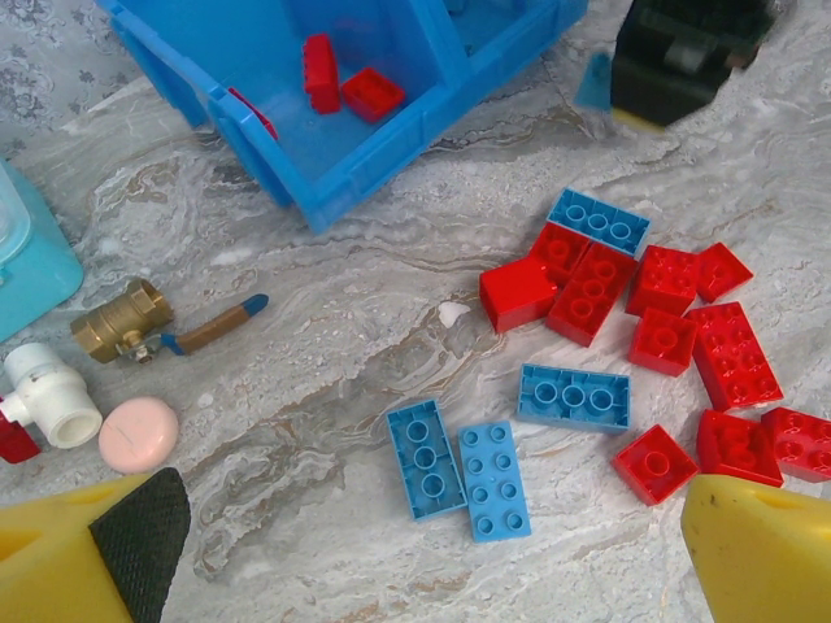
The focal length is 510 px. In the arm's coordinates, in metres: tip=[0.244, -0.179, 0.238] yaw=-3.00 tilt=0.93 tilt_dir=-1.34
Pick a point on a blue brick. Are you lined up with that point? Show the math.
Blue brick: pixel (497, 506)
Spot straight below the gripper: (477, 552)
Gap right in the image ≈ 0.013 m
Gap up in the image ≈ 0.022 m
Image right, in the arm's axes = (cos(yaw), sin(yaw)) = (cos(-3.00), sin(-3.00)) = (-0.990, -0.141)
Image up, in the arm's axes = (-sin(yaw), cos(yaw)) = (0.141, -0.990)
Move = gap right × image right + gap up × image up = 0.013 × (-0.990, -0.141) + 0.022 × (0.141, -0.990) = (-0.010, -0.024) m
New position = tip + move = (0.244, -0.179) + (-0.010, -0.024) = (0.234, -0.203) m
Distance to move = √((-0.010)² + (-0.024)²) = 0.026 m
Lined up (within 0.02 m)? 0.026 ≥ 0.02, so no
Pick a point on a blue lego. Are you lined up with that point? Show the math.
Blue lego: pixel (431, 479)
Spot straight below the gripper: (477, 552)
Gap right in the image ≈ -0.023 m
Gap up in the image ≈ 0.038 m
Image right, in the arm's axes = (cos(yaw), sin(yaw)) = (cos(-3.00), sin(-3.00)) = (-0.990, -0.141)
Image up, in the arm's axes = (-sin(yaw), cos(yaw)) = (0.141, -0.990)
Move = gap right × image right + gap up × image up = -0.023 × (-0.990, -0.141) + 0.038 × (0.141, -0.990) = (0.028, -0.034) m
New position = tip + move = (0.244, -0.179) + (0.028, -0.034) = (0.272, -0.213) m
Distance to move = √(0.028² + (-0.034)²) = 0.044 m
Lined up (within 0.02 m)? 0.044 ≥ 0.02, so no
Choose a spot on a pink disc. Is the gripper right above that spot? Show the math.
Pink disc: pixel (136, 438)
Spot straight below the gripper: (477, 552)
Gap right in the image ≈ -0.212 m
Gap up in the image ≈ 0.065 m
Image right, in the arm's axes = (cos(yaw), sin(yaw)) = (cos(-3.00), sin(-3.00)) = (-0.990, -0.141)
Image up, in the arm's axes = (-sin(yaw), cos(yaw)) = (0.141, -0.990)
Move = gap right × image right + gap up × image up = -0.212 × (-0.990, -0.141) + 0.065 × (0.141, -0.990) = (0.219, -0.034) m
New position = tip + move = (0.244, -0.179) + (0.219, -0.034) = (0.463, -0.213) m
Distance to move = √(0.219² + (-0.034)²) = 0.222 m
Lined up (within 0.02 m)? 0.222 ≥ 0.02, so no
